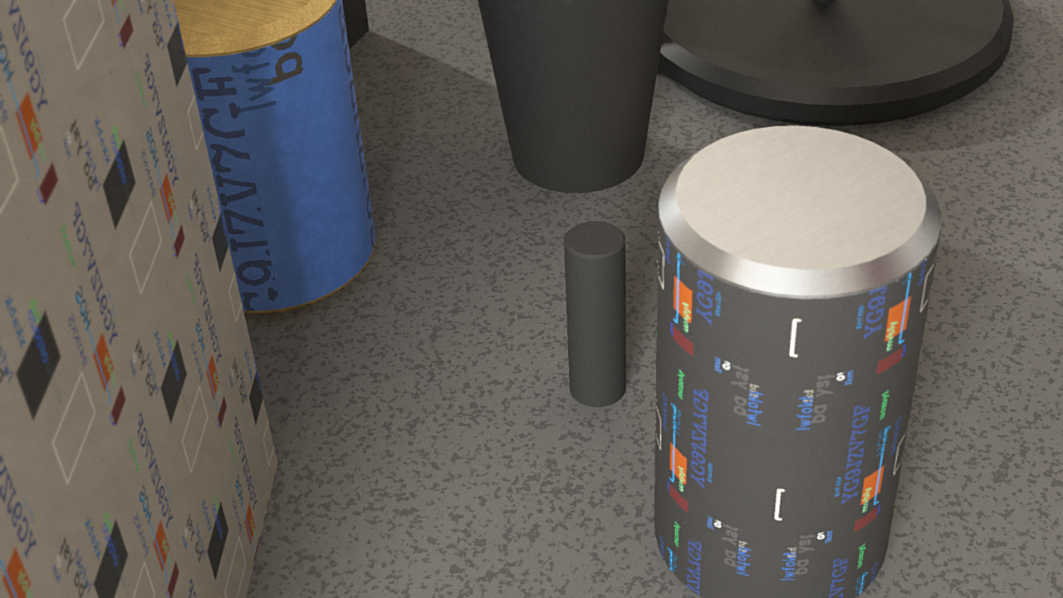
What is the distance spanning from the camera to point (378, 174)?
1.869 ft

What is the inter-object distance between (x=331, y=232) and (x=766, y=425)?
201 millimetres

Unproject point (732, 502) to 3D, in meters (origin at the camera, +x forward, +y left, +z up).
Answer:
(0.366, -0.051, -0.052)

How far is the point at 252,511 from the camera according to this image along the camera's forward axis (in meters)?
0.417

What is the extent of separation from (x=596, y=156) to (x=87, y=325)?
0.283 meters

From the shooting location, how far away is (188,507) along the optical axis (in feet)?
1.164

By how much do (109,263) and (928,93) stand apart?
37.3 cm

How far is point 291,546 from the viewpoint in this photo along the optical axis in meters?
0.423

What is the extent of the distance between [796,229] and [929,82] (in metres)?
0.272

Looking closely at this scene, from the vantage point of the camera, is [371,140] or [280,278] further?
[371,140]

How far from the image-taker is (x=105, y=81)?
30.0 cm

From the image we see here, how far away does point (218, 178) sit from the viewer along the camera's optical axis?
1.525ft

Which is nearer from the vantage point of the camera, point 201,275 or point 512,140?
point 201,275

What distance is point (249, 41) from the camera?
17.23 inches

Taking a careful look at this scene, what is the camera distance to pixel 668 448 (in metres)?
0.376

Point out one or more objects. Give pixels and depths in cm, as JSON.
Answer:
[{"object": "cylinder", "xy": [595, 312], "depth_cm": 43.6}]

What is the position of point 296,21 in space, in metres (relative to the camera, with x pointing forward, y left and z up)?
(0.445, 0.072, 0.085)

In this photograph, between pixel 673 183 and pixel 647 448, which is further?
pixel 647 448
